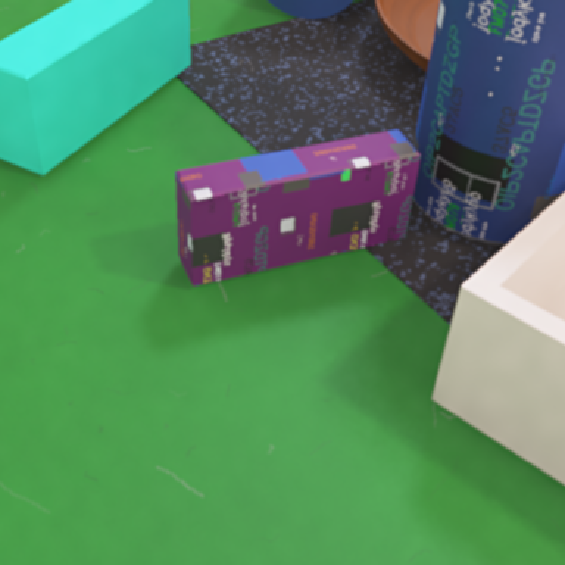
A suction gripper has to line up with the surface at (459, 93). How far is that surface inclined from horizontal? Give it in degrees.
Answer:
90 deg
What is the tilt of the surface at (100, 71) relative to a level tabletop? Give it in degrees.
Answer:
90 deg
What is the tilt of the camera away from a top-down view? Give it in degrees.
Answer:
48 deg
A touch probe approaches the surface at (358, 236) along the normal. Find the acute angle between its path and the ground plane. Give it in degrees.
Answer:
0 deg
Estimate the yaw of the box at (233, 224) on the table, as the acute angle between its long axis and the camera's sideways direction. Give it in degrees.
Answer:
22 deg
